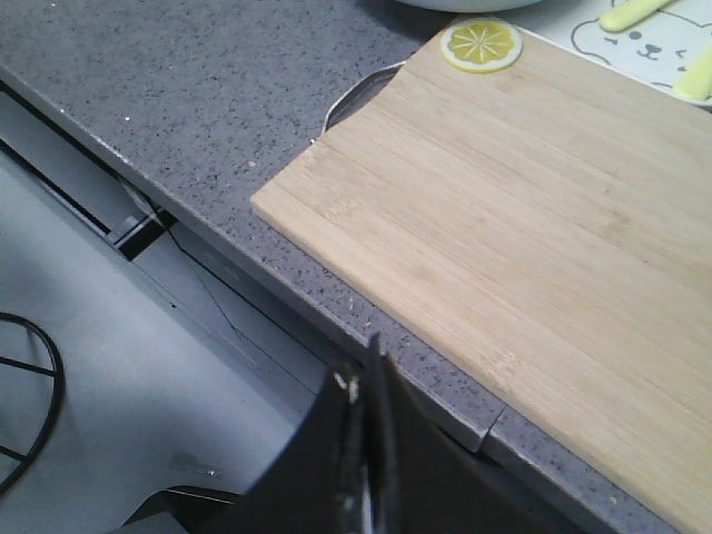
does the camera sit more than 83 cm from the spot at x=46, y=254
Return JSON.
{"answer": true}
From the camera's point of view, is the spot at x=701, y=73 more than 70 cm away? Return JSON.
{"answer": false}
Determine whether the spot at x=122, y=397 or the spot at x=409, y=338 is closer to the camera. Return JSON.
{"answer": "spot at x=409, y=338"}
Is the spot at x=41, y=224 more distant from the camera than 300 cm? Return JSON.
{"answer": false}
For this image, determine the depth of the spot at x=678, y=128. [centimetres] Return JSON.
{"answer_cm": 35.2}
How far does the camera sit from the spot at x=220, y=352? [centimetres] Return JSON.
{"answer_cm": 120.6}
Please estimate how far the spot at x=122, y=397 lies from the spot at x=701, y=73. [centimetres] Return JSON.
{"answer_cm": 116.2}
